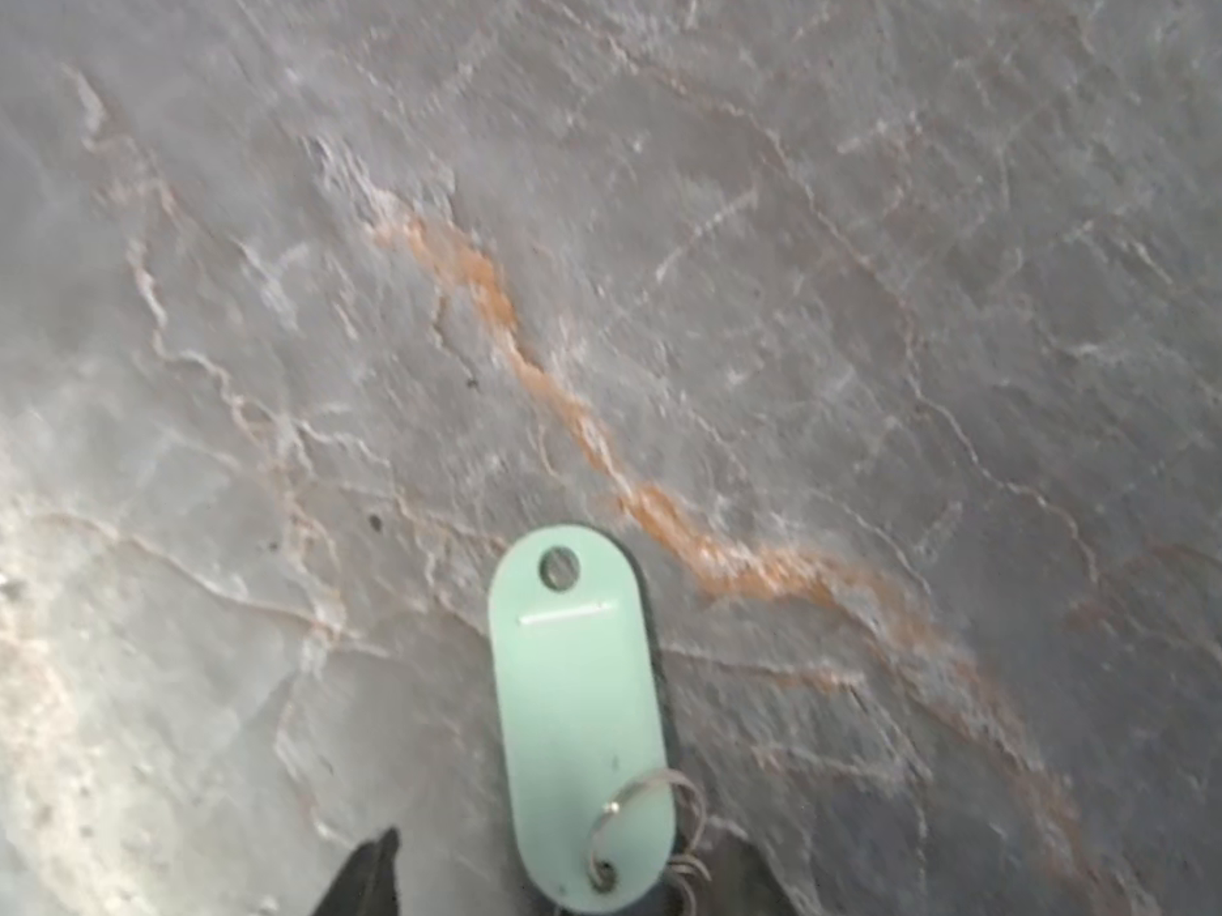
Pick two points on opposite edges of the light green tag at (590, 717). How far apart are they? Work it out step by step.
Real size ≈ 2.2 cm
Edge pixels: (503, 730), (659, 708)
Size in pixels = sqrt((659 - 503)^2 + (730 - 708)^2) = 158 px
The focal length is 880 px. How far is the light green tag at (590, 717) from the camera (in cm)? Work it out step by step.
Distance from the camera = focal length * real size / size in pixels = 880 * 2.2 / 158 = 12.3 cm
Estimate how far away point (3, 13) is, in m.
0.143
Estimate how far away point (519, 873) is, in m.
0.124
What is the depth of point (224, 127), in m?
0.142
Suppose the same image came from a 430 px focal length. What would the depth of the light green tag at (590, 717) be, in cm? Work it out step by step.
Distance from the camera = focal length * real size / size in pixels = 430 * 2.2 / 158 = 6.0 cm
